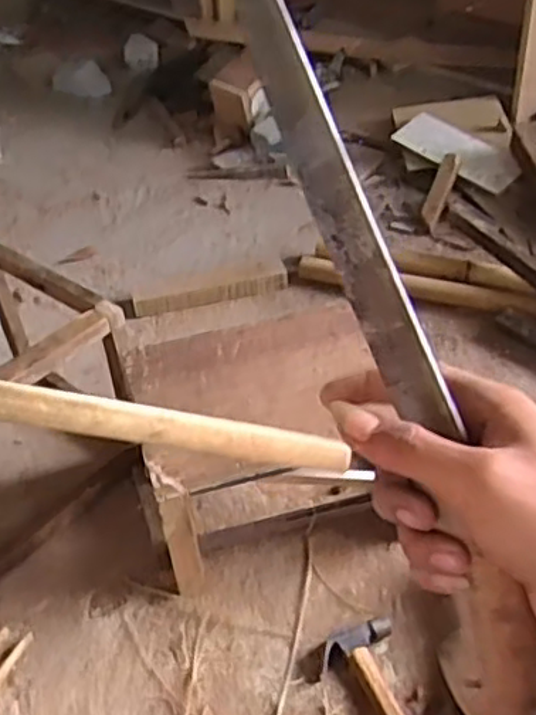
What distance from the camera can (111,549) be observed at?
1012 mm

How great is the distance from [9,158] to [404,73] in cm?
93.3

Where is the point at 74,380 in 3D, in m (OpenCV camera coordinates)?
(-0.303, 0.036, 1.243)

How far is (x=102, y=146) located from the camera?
1809 millimetres

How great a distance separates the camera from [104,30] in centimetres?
226.3

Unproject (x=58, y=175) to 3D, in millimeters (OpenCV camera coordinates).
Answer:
(-460, -401, 1726)

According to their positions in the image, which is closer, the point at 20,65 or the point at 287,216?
the point at 287,216

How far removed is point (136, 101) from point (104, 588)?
4.419 feet

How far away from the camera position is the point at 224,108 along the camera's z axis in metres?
1.745

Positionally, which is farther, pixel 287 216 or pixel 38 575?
pixel 287 216

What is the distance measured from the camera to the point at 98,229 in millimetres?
1581

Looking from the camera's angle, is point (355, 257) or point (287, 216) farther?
point (287, 216)

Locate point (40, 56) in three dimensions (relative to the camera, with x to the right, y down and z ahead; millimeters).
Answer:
(-644, -853, 2208)

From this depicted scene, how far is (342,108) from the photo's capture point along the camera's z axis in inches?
66.77

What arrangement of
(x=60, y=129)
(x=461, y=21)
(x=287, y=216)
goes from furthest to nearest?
(x=461, y=21), (x=60, y=129), (x=287, y=216)

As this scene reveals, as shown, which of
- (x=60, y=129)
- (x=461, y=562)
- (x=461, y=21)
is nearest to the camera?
(x=461, y=562)

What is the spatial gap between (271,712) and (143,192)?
43.46 inches

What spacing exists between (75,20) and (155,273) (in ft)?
4.410

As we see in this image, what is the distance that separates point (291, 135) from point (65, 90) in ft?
6.003

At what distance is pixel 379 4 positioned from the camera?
2319 millimetres

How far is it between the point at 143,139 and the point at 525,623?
5.410 ft

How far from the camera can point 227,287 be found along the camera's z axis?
1365 mm

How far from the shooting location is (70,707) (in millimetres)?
875
